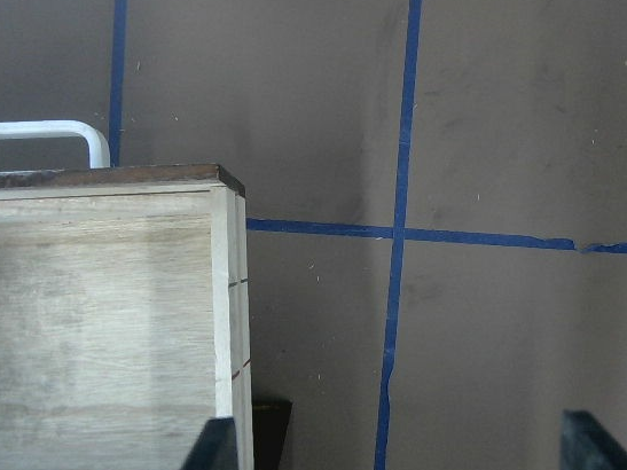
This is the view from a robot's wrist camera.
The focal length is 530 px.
Along the gripper's pointing direction, the handle at column 56, row 127 lies ahead of the fingertips by 16.2 centimeters.
To be aimed dead at the handle at column 56, row 127, I should move in my camera view up.
The handle at column 56, row 127 lies to the gripper's left.
